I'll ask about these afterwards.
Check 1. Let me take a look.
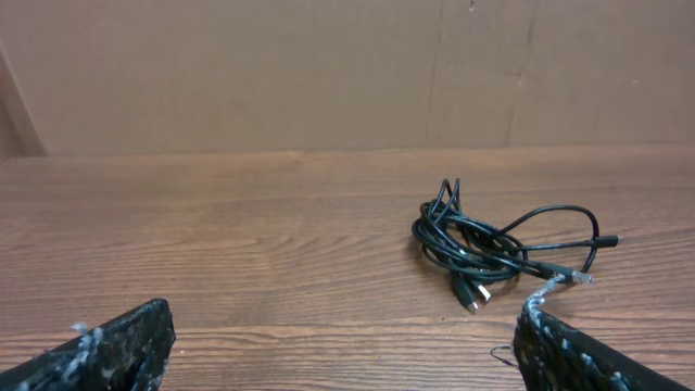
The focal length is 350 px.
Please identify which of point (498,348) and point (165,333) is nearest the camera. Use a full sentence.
In this photo, of point (498,348) and point (165,333), the one closer to the camera is point (165,333).

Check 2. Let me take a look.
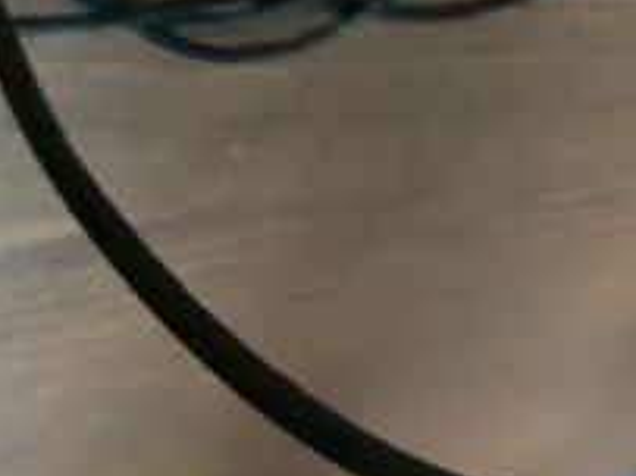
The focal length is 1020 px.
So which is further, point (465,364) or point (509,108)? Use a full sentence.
Of point (465,364) and point (509,108), the camera is farther from point (465,364).

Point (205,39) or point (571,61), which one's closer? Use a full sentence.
Comparing how far point (571,61) and point (205,39) are from the camera, the nearer is point (205,39).

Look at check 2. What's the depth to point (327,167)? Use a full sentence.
Point (327,167) is at a depth of 35.0 cm.

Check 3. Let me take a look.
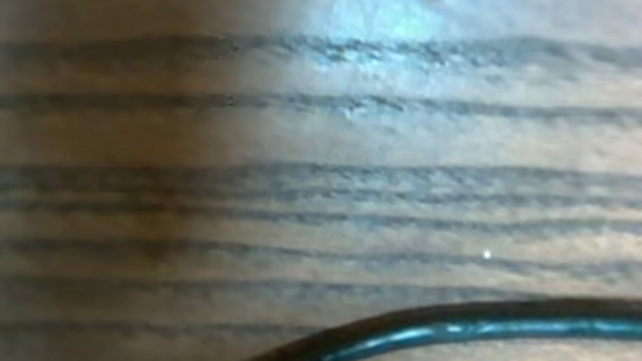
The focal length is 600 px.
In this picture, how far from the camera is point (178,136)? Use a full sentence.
Point (178,136) appears at a camera distance of 8.1 cm.

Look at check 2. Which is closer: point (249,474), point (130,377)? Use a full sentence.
For point (249,474) versus point (130,377), closer to the camera is point (130,377).

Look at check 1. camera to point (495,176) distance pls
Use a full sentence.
Point (495,176) appears at a camera distance of 52.3 cm.

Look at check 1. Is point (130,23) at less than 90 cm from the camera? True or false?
True

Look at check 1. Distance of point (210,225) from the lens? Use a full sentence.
The depth at point (210,225) is 42.5 cm.

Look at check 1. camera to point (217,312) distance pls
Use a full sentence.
Relative to the camera, point (217,312) sits at a depth of 31.1 cm.

